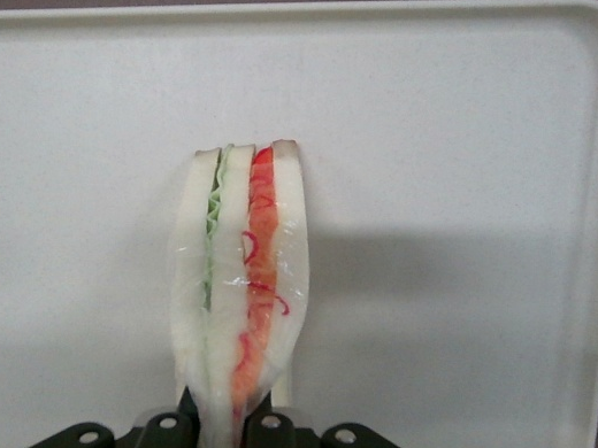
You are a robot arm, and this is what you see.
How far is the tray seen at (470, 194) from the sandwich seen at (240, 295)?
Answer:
132 mm
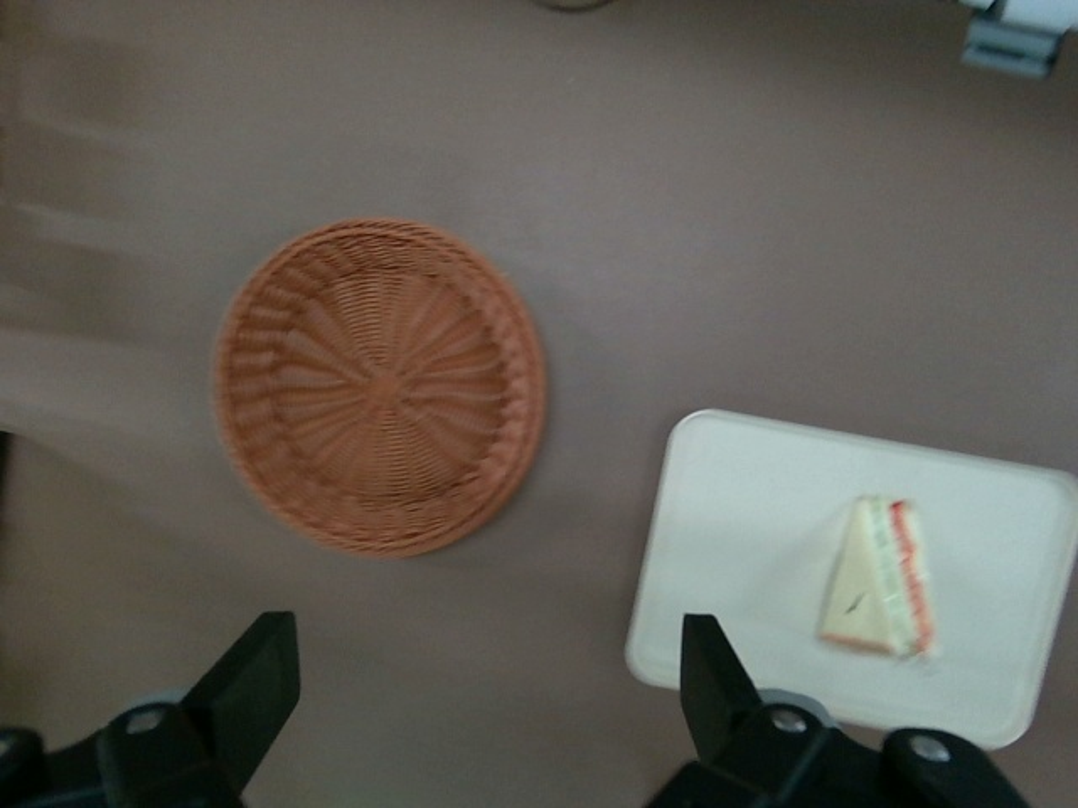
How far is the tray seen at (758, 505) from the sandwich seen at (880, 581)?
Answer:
133 mm
